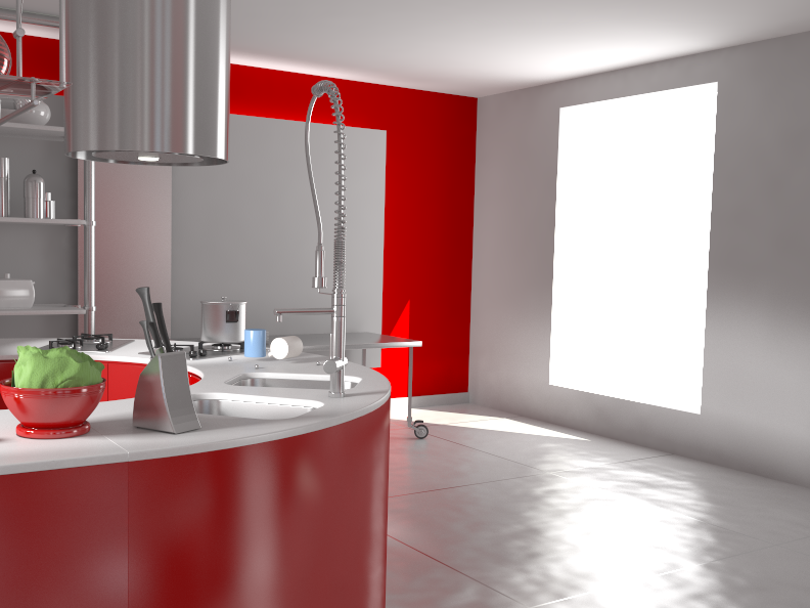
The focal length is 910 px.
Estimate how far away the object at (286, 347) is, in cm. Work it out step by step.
Endpoints: (269, 348), (303, 347)
Physical size ≈ 12.3 cm
Size in the image = √((303 - 269)² + (348 - 347)²) = 34 px
Distance from the camera = focal length · physical size / size in the image = 910 · 12.3 / 34 = 329.2 cm
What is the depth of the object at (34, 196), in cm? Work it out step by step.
Endpoints: (33, 169), (35, 218)
Physical size ≈ 27.5 cm
Size in the image = √((35 - 33)² + (218 - 169)²) = 49 px
Distance from the camera = focal length · physical size / size in the image = 910 · 27.5 / 49 = 510.7 cm
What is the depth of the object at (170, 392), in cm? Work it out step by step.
Endpoints: (167, 352), (167, 432)
Physical size ≈ 18.8 cm
Size in the image = 432 - 352 = 80 px
Distance from the camera = focal length · physical size / size in the image = 910 · 18.8 / 80 = 213.8 cm
